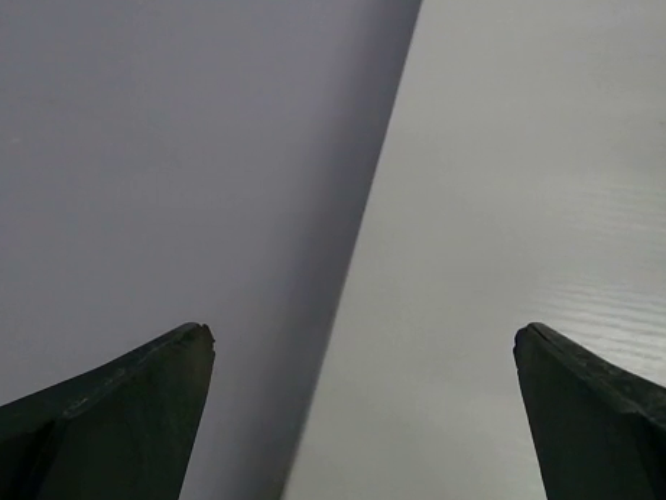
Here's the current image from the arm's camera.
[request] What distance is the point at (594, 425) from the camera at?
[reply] Roughly 9.1 cm.
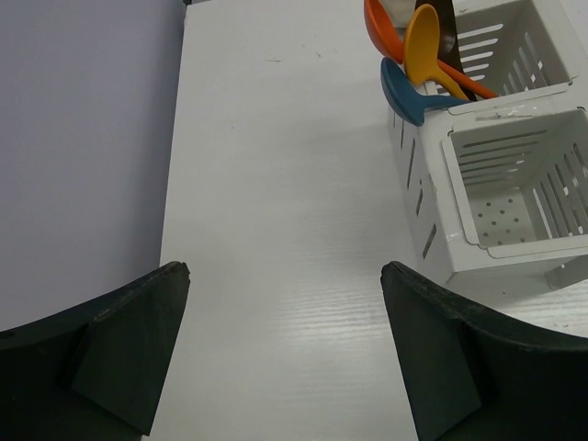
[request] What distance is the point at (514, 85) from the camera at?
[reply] Roughly 27.7 cm.
